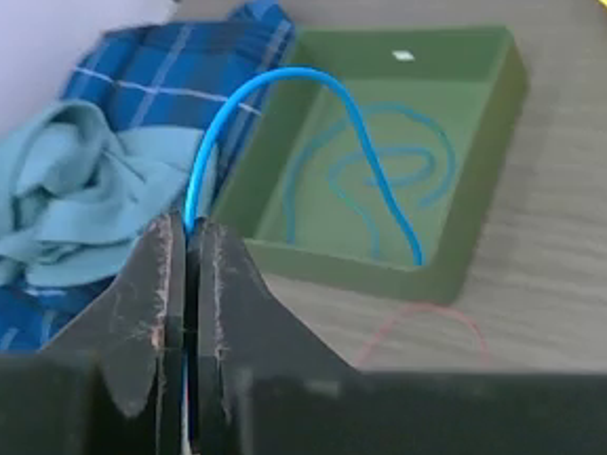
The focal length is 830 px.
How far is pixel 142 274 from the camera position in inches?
4.44

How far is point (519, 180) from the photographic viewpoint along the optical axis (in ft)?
1.967

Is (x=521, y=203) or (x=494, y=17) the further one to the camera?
(x=494, y=17)

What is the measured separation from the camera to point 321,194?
26.36 inches

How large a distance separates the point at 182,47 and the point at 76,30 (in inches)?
7.29

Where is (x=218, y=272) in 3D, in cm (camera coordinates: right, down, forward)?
(-1.2, 0.6, 11.5)

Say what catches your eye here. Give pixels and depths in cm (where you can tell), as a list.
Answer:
- green tray [401, 53]: 66.4 cm
- blue cable [357, 123]

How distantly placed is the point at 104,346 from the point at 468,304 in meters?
0.499

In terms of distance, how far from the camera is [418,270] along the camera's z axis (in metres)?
0.528

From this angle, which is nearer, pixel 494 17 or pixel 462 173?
pixel 462 173

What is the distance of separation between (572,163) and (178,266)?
1.693 feet

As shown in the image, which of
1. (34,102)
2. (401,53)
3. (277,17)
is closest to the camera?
(401,53)

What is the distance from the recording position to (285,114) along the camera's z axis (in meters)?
0.690

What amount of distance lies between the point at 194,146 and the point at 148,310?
22.96 inches

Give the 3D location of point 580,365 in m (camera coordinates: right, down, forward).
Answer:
(0.163, 0.080, 0.518)

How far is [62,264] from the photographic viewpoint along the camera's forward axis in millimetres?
665

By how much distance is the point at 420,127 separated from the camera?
2.165 feet

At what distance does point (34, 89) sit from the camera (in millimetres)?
844
